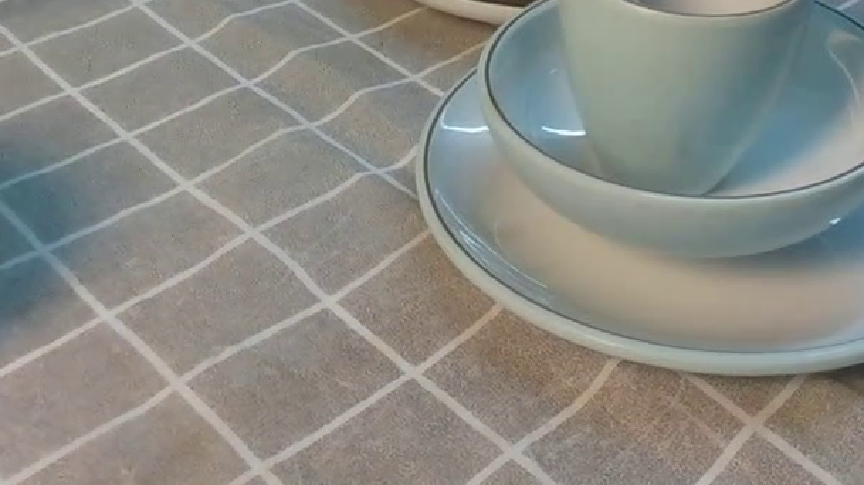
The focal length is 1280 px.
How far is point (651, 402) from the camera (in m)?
0.335
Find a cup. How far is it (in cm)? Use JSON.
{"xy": [680, 56], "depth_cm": 34.4}
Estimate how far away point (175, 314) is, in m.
0.361
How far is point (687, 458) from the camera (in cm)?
32.0
